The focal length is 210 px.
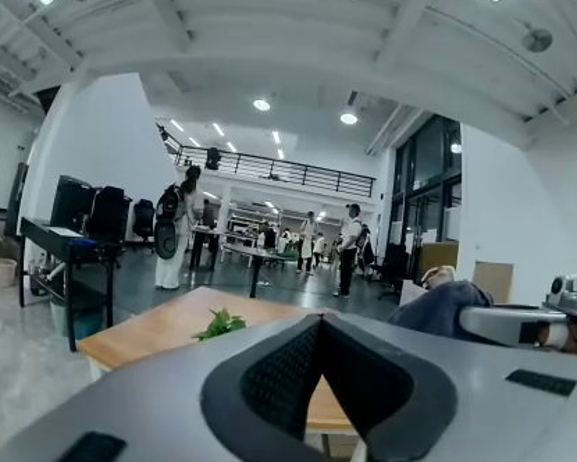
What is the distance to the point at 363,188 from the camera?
5560 mm

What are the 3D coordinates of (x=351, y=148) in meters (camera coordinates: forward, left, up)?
(5.461, -1.736, 2.342)

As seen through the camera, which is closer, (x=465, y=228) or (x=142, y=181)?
(x=465, y=228)

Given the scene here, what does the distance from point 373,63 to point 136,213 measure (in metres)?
5.180

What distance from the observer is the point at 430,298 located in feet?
0.613

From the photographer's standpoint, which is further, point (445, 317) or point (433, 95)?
point (433, 95)

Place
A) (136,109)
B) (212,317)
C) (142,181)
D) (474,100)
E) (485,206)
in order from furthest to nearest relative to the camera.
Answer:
(142,181)
(136,109)
(485,206)
(474,100)
(212,317)

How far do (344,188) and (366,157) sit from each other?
111.8 cm

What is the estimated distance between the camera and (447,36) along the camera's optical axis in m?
0.939

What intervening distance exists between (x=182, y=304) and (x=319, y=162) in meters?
5.246

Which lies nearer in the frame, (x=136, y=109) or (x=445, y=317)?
(x=445, y=317)

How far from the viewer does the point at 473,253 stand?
91.37 inches

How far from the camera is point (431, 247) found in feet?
10.606

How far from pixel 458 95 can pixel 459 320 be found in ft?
7.713

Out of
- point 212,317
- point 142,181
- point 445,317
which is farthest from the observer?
point 142,181

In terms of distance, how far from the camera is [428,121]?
4.310 metres

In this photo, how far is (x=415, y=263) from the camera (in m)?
4.069

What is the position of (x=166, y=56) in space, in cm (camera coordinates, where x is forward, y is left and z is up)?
(158.9, 129.3, 169.6)

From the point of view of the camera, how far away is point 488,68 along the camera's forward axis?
1006 mm

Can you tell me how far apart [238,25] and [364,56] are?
117.3cm

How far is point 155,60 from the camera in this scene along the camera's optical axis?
1.637 meters

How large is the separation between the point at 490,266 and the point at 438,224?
1.755 meters

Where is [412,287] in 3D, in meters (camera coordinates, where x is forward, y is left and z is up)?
(3.147, -2.063, -0.996)
